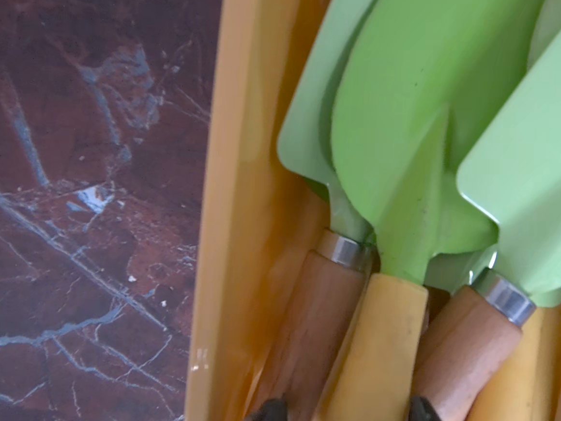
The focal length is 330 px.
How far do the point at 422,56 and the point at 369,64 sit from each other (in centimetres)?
1.3

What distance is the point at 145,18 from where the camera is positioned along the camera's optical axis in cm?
12.9

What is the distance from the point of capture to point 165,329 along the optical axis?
154mm

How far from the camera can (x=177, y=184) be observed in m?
0.140

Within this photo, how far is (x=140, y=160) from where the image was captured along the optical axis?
13.9cm

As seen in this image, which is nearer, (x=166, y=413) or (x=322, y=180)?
(x=322, y=180)

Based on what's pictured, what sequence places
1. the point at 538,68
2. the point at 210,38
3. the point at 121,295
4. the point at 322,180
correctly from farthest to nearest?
the point at 121,295, the point at 210,38, the point at 322,180, the point at 538,68

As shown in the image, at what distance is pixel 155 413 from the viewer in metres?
0.164

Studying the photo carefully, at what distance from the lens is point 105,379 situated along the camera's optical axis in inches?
6.37

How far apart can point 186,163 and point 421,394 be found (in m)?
0.113

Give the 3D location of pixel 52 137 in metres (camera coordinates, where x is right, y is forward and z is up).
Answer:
(-0.081, 0.141, 0.024)

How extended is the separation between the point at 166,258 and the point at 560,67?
0.146m

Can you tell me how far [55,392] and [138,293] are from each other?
0.201 ft

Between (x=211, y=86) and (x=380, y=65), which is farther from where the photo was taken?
(x=211, y=86)

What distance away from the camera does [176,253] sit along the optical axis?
146mm

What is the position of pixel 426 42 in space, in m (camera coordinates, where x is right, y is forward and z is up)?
(0.036, 0.076, 0.039)

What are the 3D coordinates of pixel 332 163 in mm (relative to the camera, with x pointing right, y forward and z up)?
(16, 95, 13)

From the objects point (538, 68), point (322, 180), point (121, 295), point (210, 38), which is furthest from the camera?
point (121, 295)

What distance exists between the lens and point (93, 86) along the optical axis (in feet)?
0.444

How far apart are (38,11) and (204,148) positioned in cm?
6.5

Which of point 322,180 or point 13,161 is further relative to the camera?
point 13,161

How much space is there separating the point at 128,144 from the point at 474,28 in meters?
0.122

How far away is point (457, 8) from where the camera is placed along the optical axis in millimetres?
73
